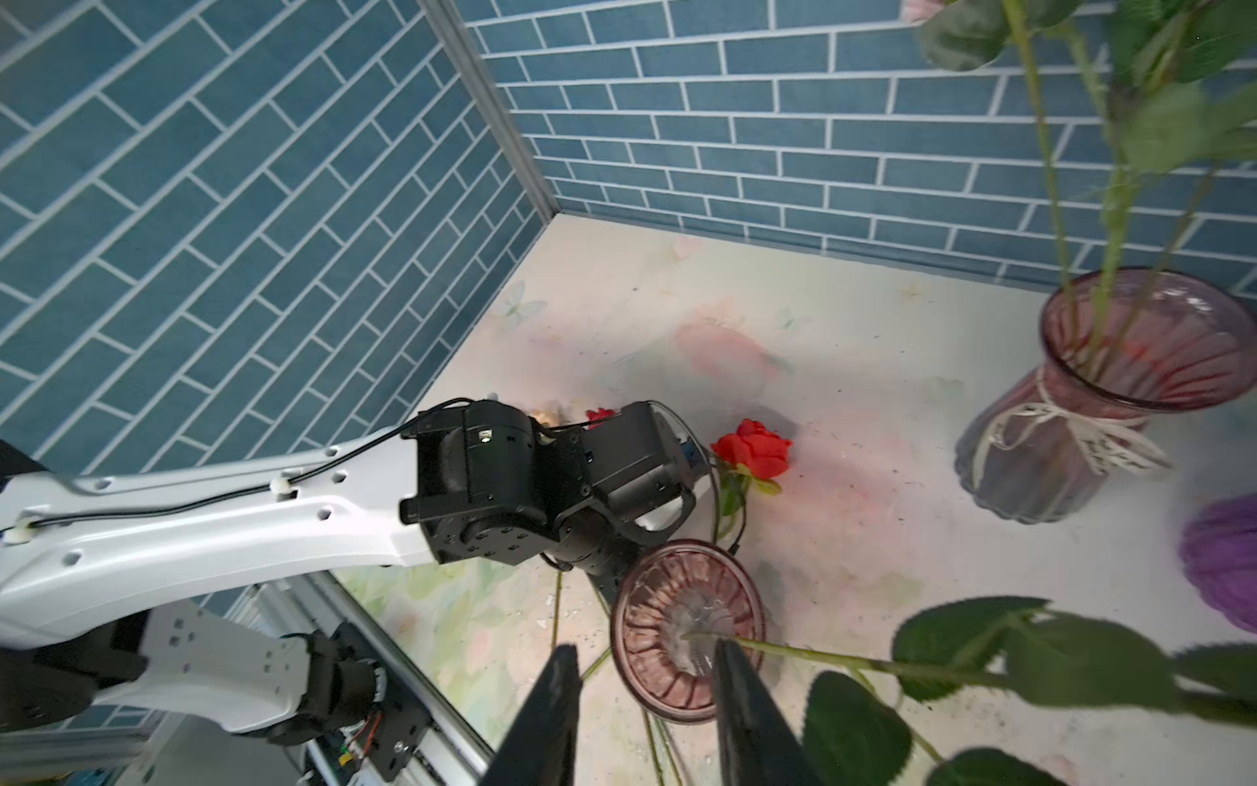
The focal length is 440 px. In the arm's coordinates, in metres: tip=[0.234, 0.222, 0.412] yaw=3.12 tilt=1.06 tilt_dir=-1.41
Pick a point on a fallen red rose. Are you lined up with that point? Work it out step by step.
Fallen red rose: at (751, 450)
Spot straight below the gripper: (766, 698)
Error right in the image: about 0.022 m (measured parallel to the ground, though from here the point appears left of the landing spot)
Error up in the image: about 0.212 m
Image right, in the arm's axes = (cos(yaw), sin(yaw)) = (cos(3.12), sin(3.12)) = (-1.000, 0.022)
Image up, in the arm's axes = (-sin(yaw), cos(yaw)) = (-0.022, -1.000)
Move = error right * image right + error up * image up = 0.022 * (-1.000, 0.022) + 0.212 * (-0.022, -1.000) = (-0.027, -0.212) m
New position = tip + move = (0.234, 0.222) + (-0.027, -0.212) = (0.207, 0.010) m
Distance to move = sqrt((-0.027)^2 + (-0.212)^2) = 0.214 m
Lined up (within 0.02 m)? 0.214 >= 0.02, so no
